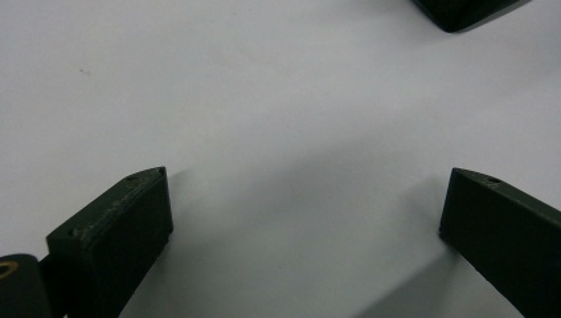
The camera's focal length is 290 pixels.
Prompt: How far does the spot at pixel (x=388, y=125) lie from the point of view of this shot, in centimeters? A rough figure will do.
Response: Roughly 12 cm

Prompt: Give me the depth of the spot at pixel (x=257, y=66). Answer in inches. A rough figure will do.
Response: Roughly 5 in

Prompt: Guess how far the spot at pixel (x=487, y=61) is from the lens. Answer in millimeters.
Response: Roughly 131 mm

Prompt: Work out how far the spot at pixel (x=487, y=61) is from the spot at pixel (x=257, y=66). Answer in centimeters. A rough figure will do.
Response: Roughly 11 cm

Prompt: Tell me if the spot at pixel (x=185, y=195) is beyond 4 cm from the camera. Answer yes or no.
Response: Yes

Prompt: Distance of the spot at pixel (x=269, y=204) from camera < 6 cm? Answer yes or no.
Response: No

